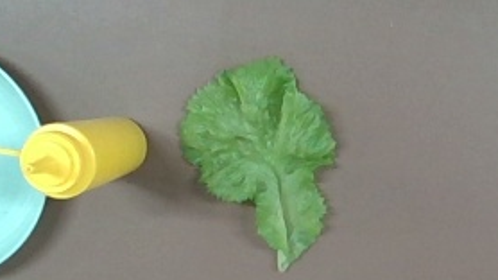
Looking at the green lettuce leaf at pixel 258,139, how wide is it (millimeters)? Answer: 145
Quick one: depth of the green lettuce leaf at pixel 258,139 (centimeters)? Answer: 56.0
